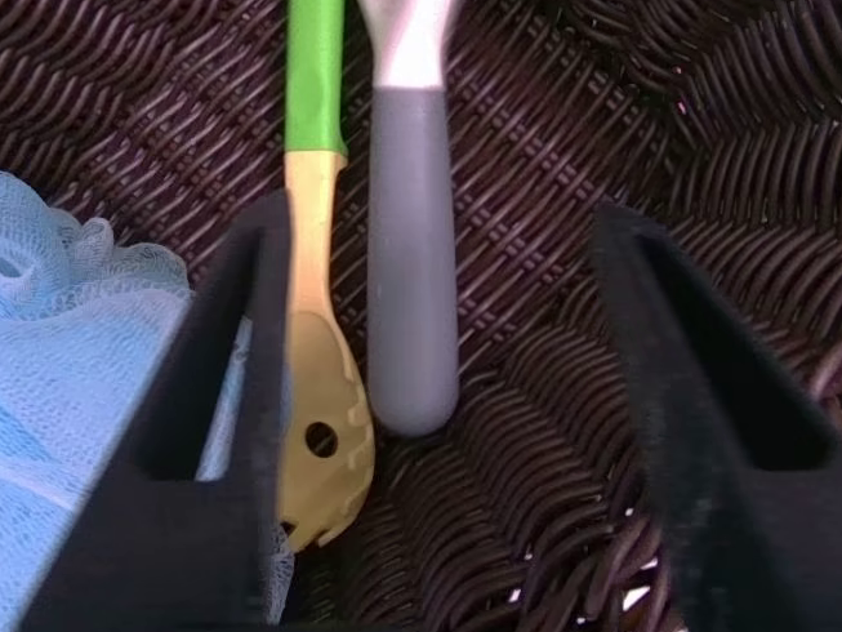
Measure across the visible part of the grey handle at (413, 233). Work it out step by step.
Actual span ~ 7.9 cm
Endpoints: (413, 89), (413, 435)
Span in pixels = 435 - 89 = 346 px
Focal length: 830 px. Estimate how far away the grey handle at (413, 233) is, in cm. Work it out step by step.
Depth = focal length * actual span / span in pixels = 830 * 7.9 / 346 = 19.0 cm
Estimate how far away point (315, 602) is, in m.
0.198
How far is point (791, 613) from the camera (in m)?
0.073
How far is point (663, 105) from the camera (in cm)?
20.9
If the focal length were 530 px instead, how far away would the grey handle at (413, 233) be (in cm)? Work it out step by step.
Depth = focal length * actual span / span in pixels = 530 * 7.9 / 346 = 12.1 cm
